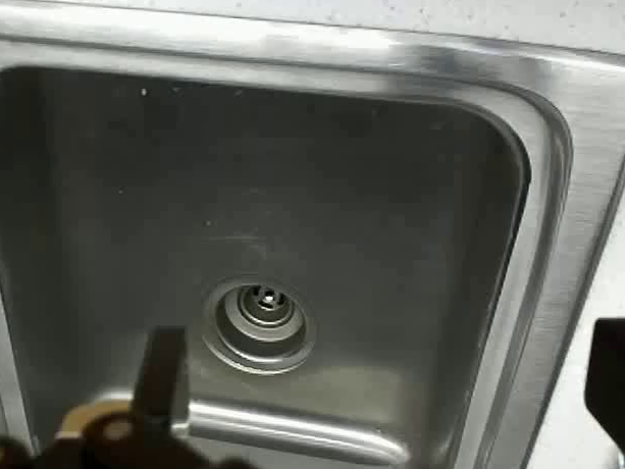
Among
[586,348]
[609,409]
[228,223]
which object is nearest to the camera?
[609,409]

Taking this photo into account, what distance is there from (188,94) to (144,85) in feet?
0.094

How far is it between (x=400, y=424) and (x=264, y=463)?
13.8 cm

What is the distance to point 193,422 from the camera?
0.695m

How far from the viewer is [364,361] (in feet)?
2.046

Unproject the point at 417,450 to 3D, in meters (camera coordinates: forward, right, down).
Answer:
(0.631, 0.088, 0.182)

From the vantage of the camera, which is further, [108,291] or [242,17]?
[108,291]

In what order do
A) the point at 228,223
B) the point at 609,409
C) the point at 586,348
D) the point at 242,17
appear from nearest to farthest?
the point at 609,409
the point at 242,17
the point at 586,348
the point at 228,223

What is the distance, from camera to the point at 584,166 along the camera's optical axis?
1.375 ft

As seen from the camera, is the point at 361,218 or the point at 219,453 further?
the point at 219,453

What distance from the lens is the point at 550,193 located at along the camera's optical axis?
0.432 m

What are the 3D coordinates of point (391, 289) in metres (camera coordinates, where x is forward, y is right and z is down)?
(0.567, 0.058, 0.041)

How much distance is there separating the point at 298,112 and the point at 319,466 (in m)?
0.367

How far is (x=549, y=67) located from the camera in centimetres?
39.5

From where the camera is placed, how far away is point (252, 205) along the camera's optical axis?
1.764ft

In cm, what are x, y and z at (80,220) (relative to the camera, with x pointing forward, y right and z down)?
(56.2, -17.8, -1.1)

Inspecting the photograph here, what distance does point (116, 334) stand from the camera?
642mm

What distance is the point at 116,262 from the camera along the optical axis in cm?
58.9

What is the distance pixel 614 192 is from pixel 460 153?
91mm

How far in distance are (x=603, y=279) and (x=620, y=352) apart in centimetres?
33.2

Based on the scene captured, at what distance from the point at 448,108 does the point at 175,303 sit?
287 mm

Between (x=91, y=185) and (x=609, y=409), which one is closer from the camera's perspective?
(x=609, y=409)

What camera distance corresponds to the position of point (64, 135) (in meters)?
0.510
